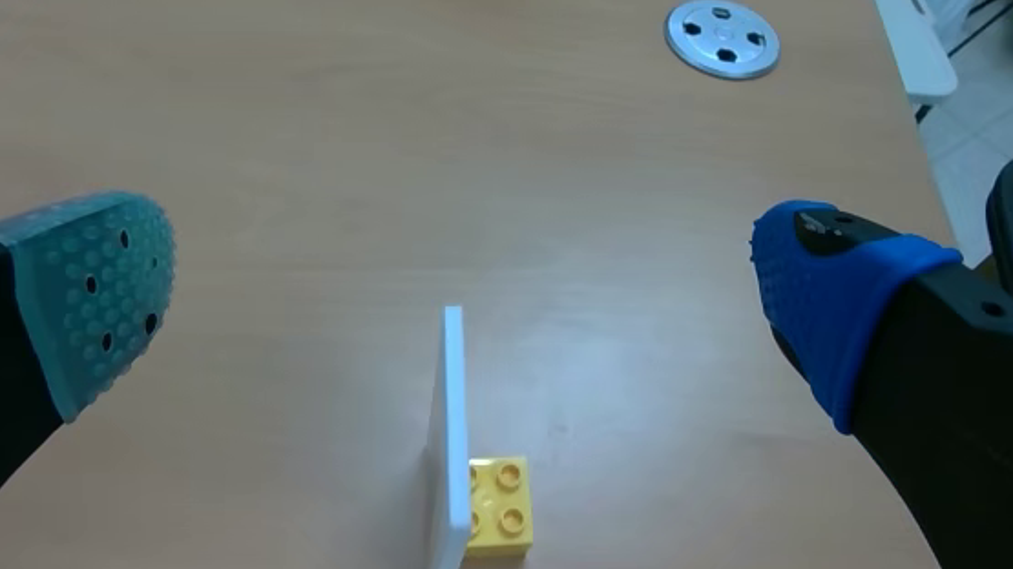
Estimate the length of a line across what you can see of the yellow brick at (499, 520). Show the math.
Real span ≈ 3.6 cm
Endpoints: (499, 458), (499, 557)
Span in the image = 557 - 458 = 99 px
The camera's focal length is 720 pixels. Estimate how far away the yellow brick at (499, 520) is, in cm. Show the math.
Distance from the camera = focal length · real span / span in the image = 720 · 3.6 / 99 = 26.2 cm
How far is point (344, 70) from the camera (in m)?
0.423
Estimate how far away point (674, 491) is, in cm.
30.7
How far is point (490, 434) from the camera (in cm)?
31.1
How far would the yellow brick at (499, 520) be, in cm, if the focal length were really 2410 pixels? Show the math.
Distance from the camera = focal length · real span / span in the image = 2410 · 3.6 / 99 = 87.6 cm
